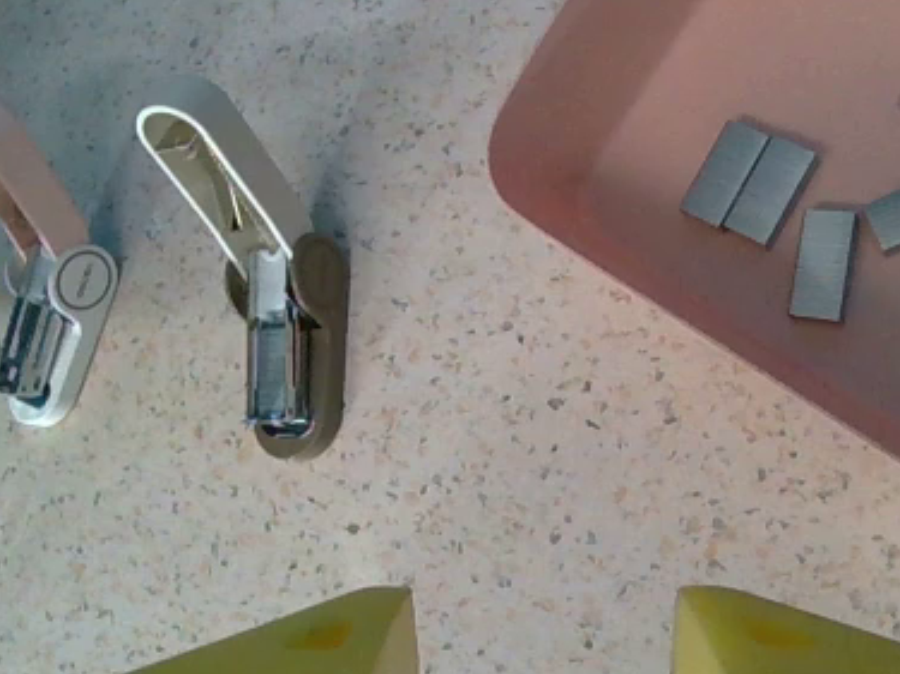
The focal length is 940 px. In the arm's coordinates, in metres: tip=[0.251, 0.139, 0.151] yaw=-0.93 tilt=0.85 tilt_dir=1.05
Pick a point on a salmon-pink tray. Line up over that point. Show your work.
Salmon-pink tray: at (586, 159)
Where the gripper would land: (793, 602)
Error right in the picture ≈ -0.044 m
Error up in the picture ≈ 0.116 m
Picture right, in the arm's axes = (cos(yaw), sin(yaw)) = (cos(-0.93), sin(-0.93)) = (0.598, -0.802)
Picture up, in the arm's axes = (-sin(yaw), cos(yaw)) = (0.802, 0.598)
Move = error right · picture right + error up · picture up = -0.044 · (0.598, -0.802) + 0.116 · (0.802, 0.598) = (0.067, 0.105) m
Target = tip + move = (0.251, 0.139) + (0.067, 0.105) = (0.318, 0.244) m
Distance to move = √(0.067² + 0.105²) = 0.125 m
Lined up before the move (within 0.02 m)? 0.125 ≥ 0.02, so no
